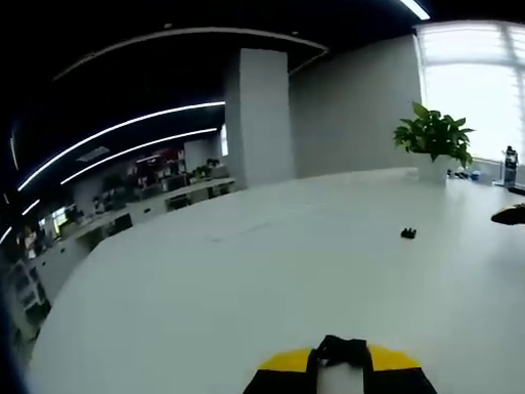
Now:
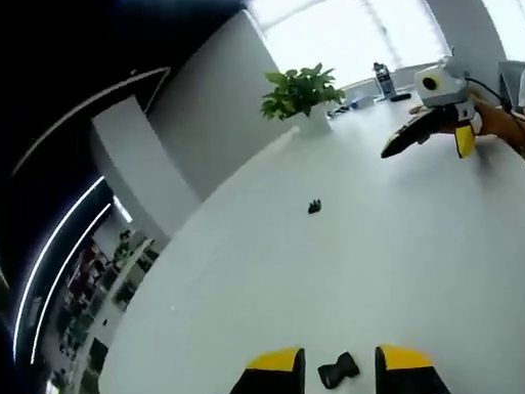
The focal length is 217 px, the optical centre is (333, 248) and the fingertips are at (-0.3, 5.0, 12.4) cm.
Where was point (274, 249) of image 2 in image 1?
[345, 246]
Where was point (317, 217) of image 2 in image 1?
[405, 242]
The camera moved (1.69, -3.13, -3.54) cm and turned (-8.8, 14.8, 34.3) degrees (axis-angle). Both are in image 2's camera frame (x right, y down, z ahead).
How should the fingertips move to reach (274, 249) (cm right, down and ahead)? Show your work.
Same point in image 1: (345, 246)
Lens distortion: small
With the camera's turn undone = (345, 246) rotated by (8.8, -14.8, -34.3) degrees = (278, 224)
Disparity in y = 224 − 249 = -25 px
Pixels from centre = 224 − 248 = -24 px
Depth = (focal length × move down − pixels from centre × move ahead) / disparity = (217 × (-3.13) − (-24) × (-3.54)) / (-25) = (-679.21 − 84.96) / (-25) = -764.17 / (-25) = 30.6 cm
Right of the camera = (x − centre x) × depth / focal length = (274 − 333) × 30.6 / 217 = -8.3 cm
Down from the camera = (y − centre y) × depth / focal length = (249 − 248) × 30.6 / 217 = 0.1 cm
From the fingertips = (right, down, depth) − fingertips = (-8.3, 0.1, 30.6) − (-0.3, 5.0, 12.4) = (-8.0, -4.9, 18.2) cm
Between the fingers? no
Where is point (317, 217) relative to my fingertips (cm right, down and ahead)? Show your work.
Same point in image 1: (405, 242)
Lens distortion: small
With the camera's turn undone = (405, 242) rotated by (8.8, -14.8, -34.3) degrees = (326, 188)
Disparity in y = 188 − 217 = -29 px
Pixels from centre = 188 − 248 = -60 px
Depth = (focal length × move down − pixels from centre × move ahead) / disparity = (217 × (-3.13) − (-60) × (-3.54)) / (-29) = (-679.21 − 212.4) / (-29) = -891.61 / (-29) = 30.7 cm
Right of the camera = (x − centre x) × depth / focal length = (317 − 333) × 30.7 / 217 = -2.3 cm
Down from the camera = (y − centre y) × depth / focal length = (217 − 248) × 30.7 / 217 = -4.4 cm
From the fingertips = (right, down, depth) − fingertips = (-2.3, -4.4, 30.7) − (-0.3, 5.0, 12.4) = (-2.0, -9.4, 18.3) cm
Between the fingers? no
